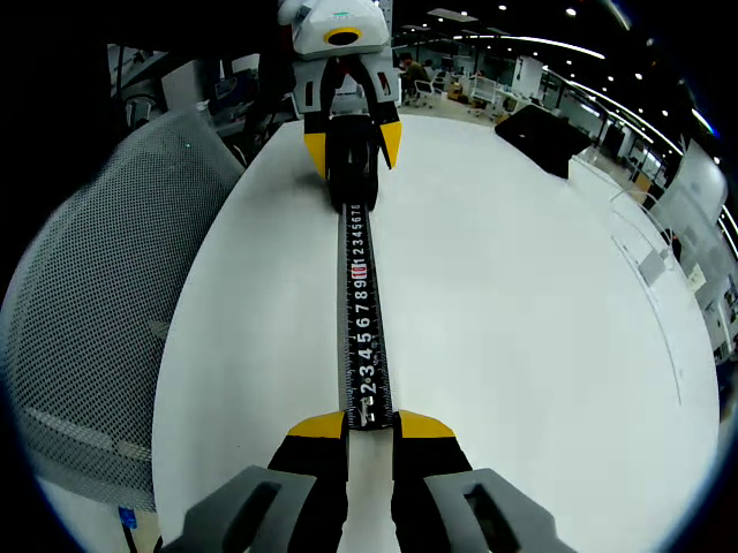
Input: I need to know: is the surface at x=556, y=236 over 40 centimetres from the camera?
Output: no
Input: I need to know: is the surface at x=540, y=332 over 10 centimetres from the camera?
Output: yes
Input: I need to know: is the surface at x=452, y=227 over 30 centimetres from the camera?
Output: no
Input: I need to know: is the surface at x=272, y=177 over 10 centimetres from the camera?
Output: yes
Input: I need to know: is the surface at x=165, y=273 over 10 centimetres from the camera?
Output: yes
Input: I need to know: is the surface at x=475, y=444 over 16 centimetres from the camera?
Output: no
